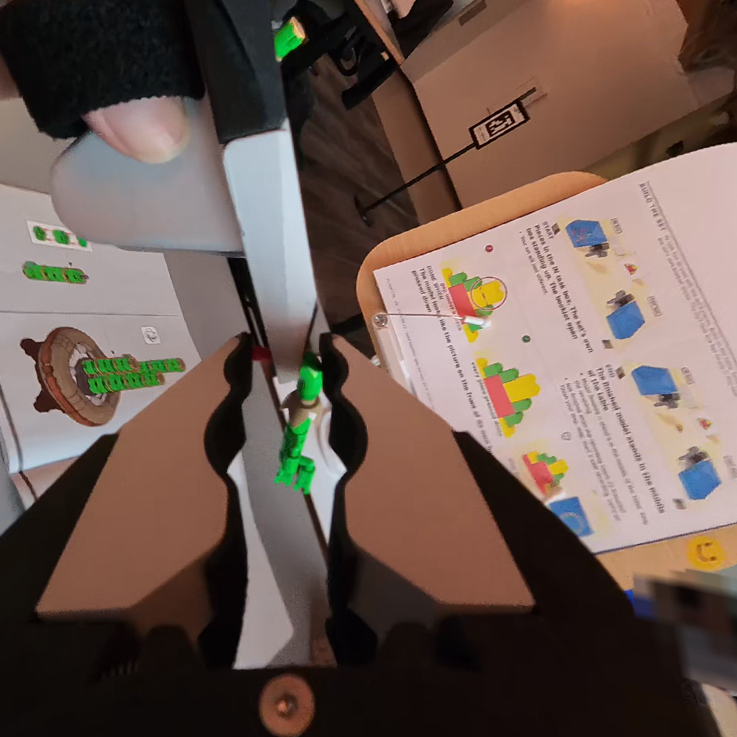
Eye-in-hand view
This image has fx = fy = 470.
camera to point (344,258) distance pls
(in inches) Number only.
108.5
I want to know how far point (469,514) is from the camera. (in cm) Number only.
8.0
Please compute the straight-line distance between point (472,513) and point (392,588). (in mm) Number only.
20
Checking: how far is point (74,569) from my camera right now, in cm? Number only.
6.2
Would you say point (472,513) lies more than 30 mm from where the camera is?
yes
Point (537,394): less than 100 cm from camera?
yes
